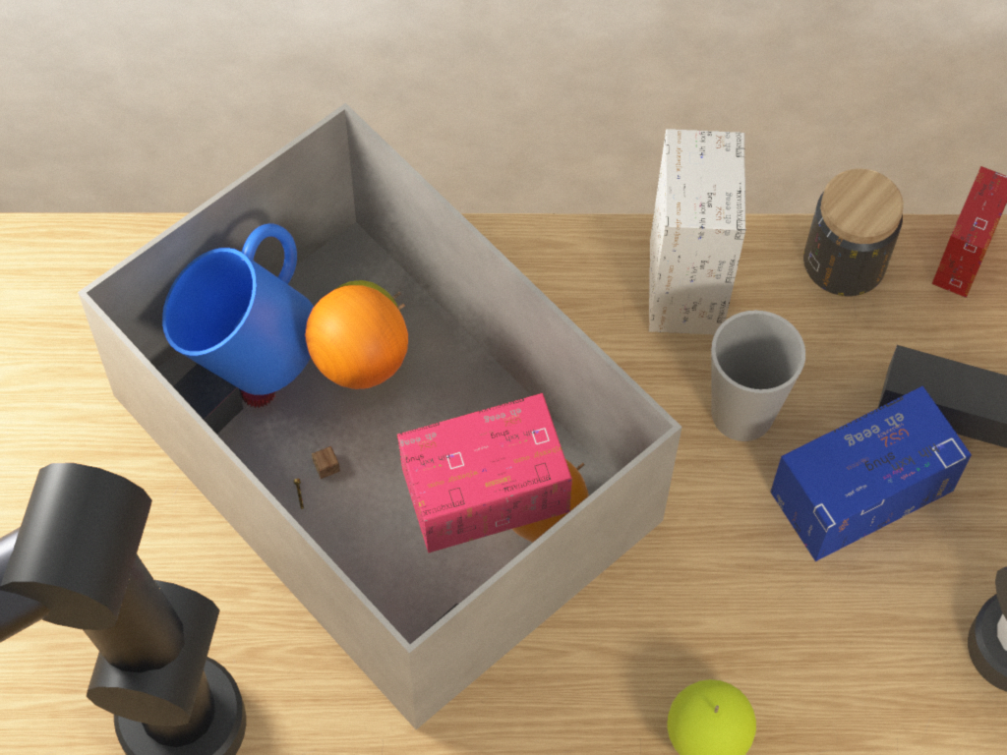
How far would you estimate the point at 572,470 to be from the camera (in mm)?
1573

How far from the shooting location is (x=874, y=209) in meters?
1.645

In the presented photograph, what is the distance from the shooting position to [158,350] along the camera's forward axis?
5.448 ft

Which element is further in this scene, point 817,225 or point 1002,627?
point 817,225

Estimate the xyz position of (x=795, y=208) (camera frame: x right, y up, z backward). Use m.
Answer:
(0.342, 0.198, -2.389)

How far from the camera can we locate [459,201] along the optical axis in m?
2.370

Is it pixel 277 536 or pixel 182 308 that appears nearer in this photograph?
pixel 277 536

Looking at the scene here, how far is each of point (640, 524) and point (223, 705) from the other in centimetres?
34.8

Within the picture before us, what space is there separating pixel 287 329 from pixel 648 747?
1.383 ft

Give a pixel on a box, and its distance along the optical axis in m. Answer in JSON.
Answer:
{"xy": [973, 232], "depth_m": 1.659}

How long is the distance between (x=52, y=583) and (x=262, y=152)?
114.6 centimetres

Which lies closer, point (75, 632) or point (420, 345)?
point (75, 632)

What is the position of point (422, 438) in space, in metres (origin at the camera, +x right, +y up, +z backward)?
(-0.059, -0.045, -1.483)

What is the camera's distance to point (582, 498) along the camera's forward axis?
1570 mm

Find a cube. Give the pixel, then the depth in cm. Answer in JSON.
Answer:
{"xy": [209, 396], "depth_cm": 162.3}

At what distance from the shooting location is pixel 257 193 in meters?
1.594

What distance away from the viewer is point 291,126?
7.327ft

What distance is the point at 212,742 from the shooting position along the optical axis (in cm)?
149.9

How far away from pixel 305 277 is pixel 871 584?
1.750 ft
